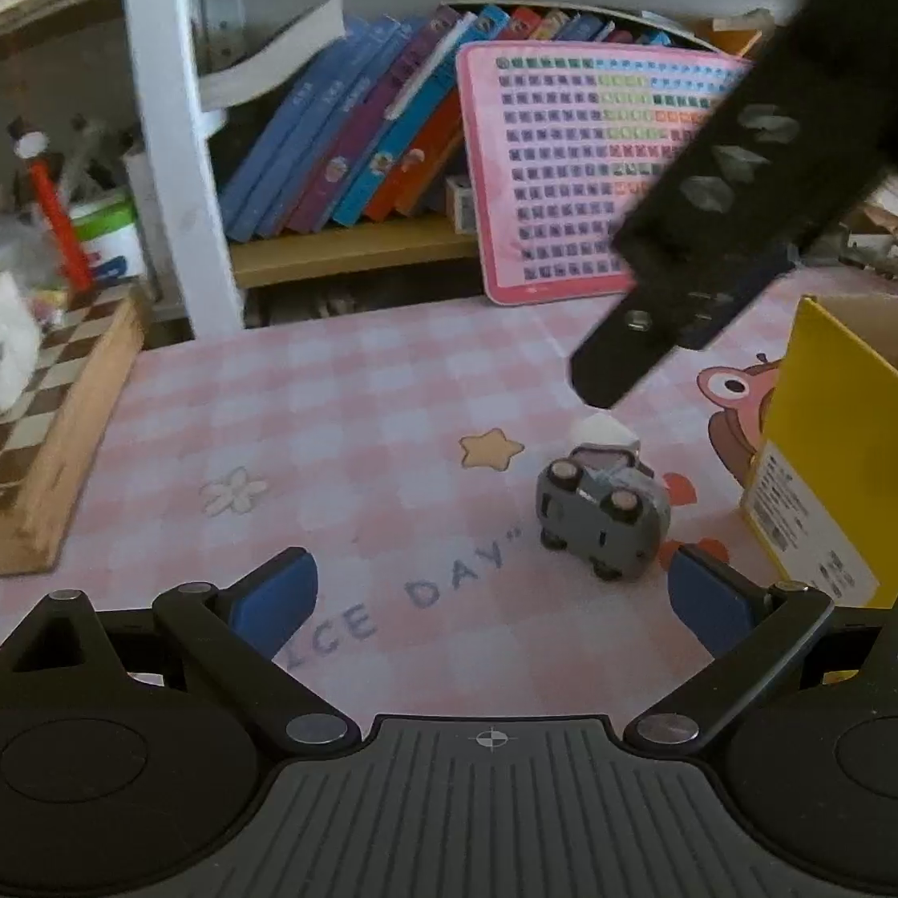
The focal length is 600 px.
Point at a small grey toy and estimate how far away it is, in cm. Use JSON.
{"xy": [601, 505], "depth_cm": 24.3}
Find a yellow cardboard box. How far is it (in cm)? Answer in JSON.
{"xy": [868, 498], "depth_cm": 19.1}
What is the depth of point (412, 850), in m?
0.043
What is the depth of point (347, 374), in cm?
39.5
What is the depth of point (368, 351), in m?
0.418
